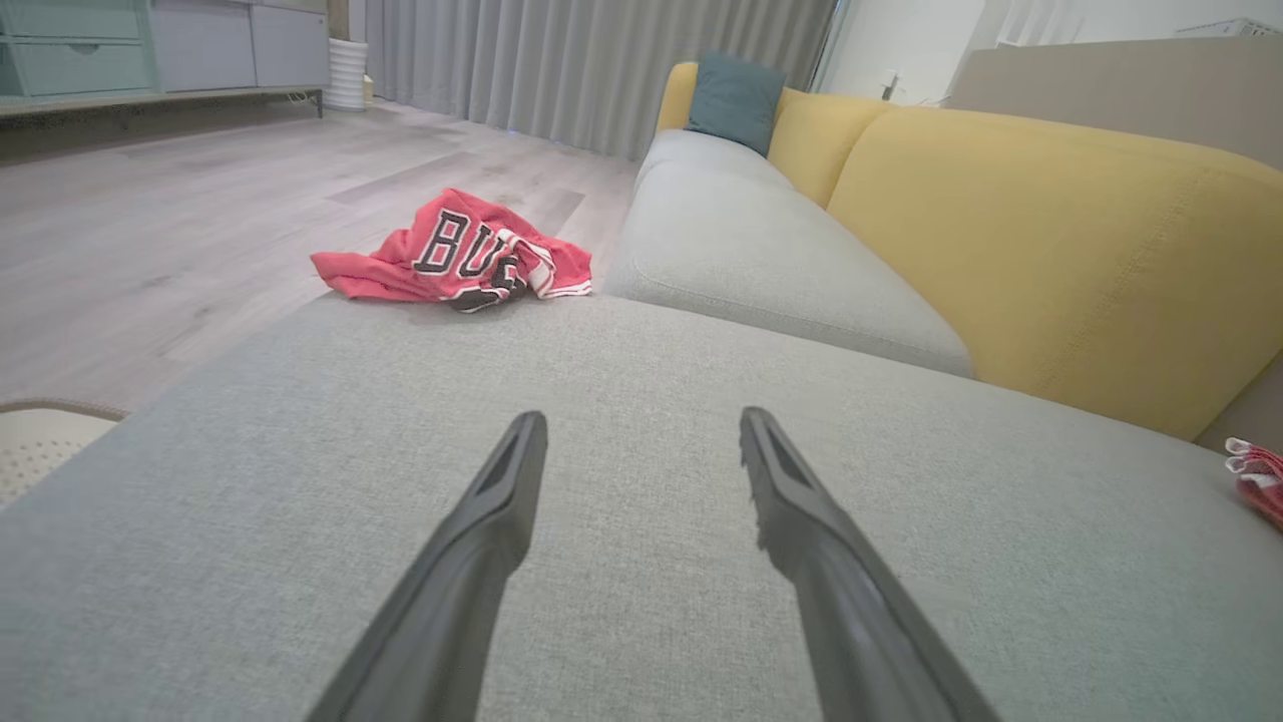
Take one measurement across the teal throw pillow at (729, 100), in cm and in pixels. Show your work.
Physical size ≈ 42.6 cm
Opposite edges: (695, 90), (774, 114)
Apparent size = √((774 - 695)² + (114 - 90)²) = 83 px
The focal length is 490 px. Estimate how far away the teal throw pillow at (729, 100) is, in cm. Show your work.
Distance = focal length · physical size / apparent size = 490 · 42.6 / 83 = 251.5 cm
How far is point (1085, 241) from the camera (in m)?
0.63
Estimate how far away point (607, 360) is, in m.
0.37
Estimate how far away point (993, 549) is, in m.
0.28
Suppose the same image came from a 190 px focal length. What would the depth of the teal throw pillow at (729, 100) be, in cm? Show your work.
Distance = focal length · physical size / apparent size = 190 · 42.6 / 83 = 97.5 cm
